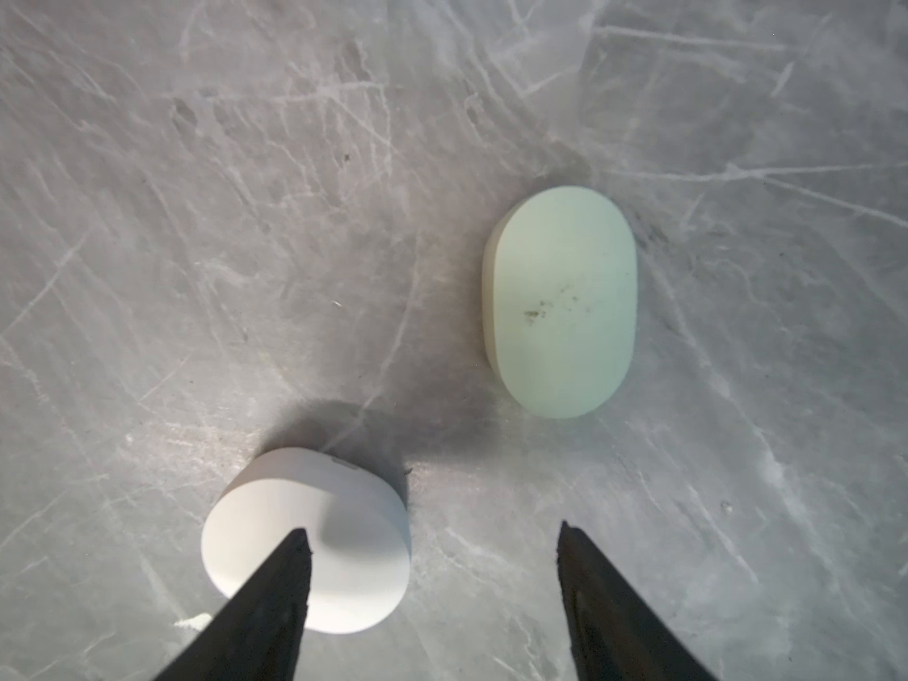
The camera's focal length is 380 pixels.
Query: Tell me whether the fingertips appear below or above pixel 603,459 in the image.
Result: below
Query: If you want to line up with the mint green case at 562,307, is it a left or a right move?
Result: right
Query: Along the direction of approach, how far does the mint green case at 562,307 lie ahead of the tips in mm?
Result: 31
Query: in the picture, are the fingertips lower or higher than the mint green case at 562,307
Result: lower
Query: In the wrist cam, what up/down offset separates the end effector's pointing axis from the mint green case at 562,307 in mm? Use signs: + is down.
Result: -48
